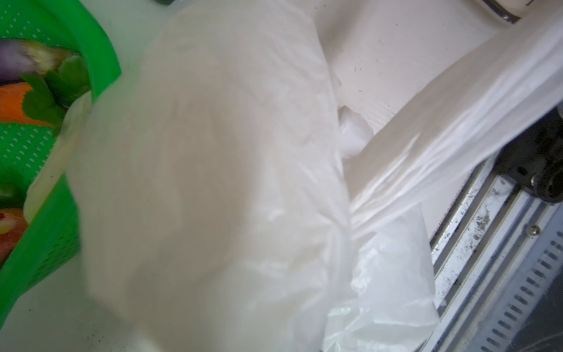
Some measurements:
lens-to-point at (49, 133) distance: 0.198m.
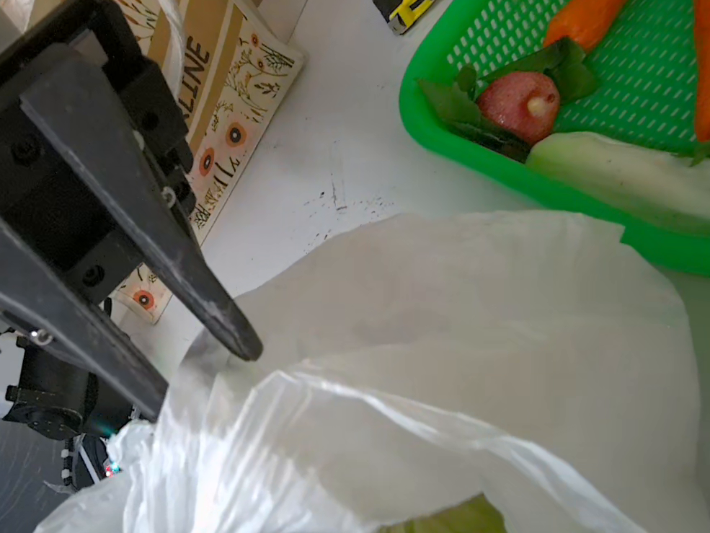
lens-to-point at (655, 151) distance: 0.343m.
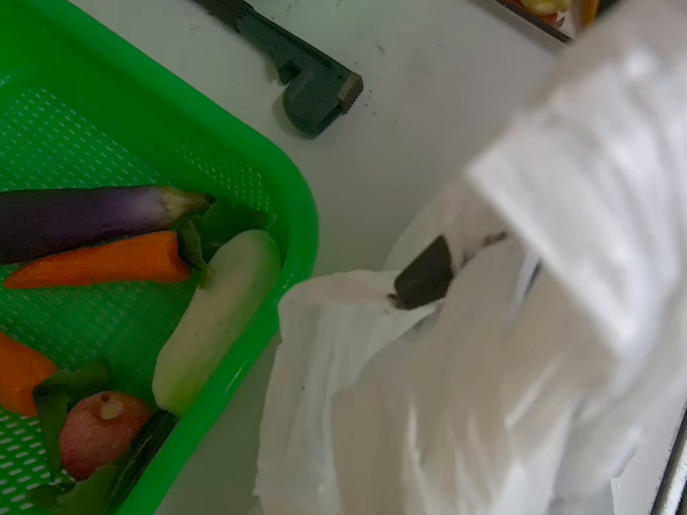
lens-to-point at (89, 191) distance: 0.366m.
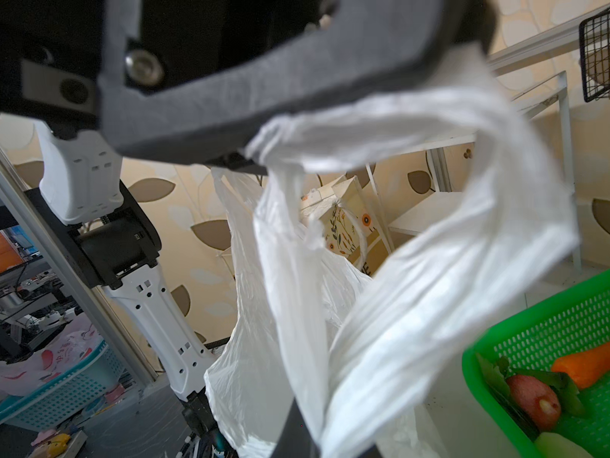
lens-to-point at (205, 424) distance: 0.407m.
